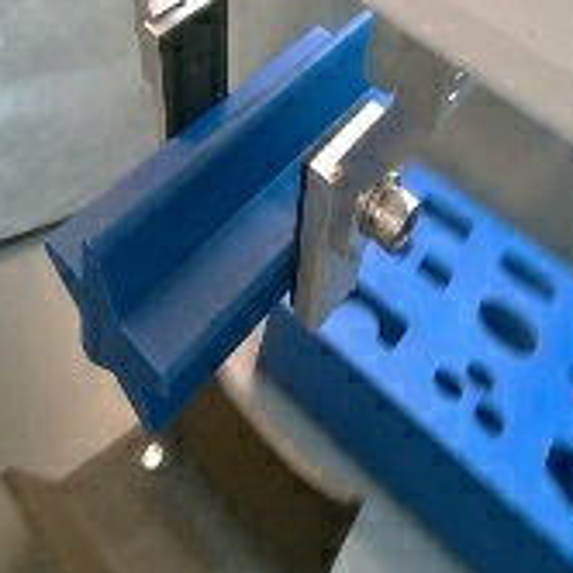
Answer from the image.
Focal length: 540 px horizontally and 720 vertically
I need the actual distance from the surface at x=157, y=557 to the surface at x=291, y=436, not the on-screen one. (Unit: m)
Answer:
0.109
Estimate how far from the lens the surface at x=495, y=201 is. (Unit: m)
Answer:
0.593
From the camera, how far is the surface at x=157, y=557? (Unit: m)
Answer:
0.256
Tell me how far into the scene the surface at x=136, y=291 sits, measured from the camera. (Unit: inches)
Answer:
4.4
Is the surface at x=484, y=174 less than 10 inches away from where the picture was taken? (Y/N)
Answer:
N
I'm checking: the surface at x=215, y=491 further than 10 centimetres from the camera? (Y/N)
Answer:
Y
